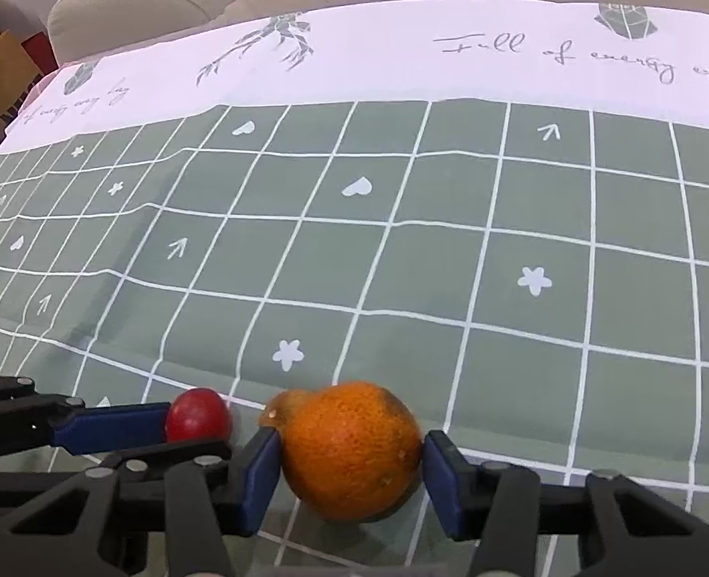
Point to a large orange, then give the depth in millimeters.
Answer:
(351, 450), 130 millimeters

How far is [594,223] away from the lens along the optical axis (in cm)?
20.5

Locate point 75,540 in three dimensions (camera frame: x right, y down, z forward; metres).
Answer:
(-0.041, 0.036, 0.058)

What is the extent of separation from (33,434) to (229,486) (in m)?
0.11

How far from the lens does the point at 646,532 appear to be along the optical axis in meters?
0.07

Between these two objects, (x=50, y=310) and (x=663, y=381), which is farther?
(x=50, y=310)

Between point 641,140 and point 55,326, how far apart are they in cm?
34.5

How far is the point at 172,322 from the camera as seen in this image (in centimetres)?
23.9

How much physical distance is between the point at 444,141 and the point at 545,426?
0.16 m

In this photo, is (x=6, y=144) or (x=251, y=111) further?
(x=6, y=144)

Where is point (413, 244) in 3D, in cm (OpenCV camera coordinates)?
(2.6, -2.0, 22.4)

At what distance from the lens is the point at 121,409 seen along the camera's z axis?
6.99 inches

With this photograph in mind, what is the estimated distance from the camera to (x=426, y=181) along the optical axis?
24.4cm

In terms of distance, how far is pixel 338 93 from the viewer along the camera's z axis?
309 millimetres

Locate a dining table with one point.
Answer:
(360,262)

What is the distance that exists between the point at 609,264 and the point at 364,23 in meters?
0.28

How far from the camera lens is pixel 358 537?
0.16 metres

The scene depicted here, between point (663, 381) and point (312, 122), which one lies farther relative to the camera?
point (312, 122)

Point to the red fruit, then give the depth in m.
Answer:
[197,414], 0.186 m

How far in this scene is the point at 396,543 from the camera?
157 mm
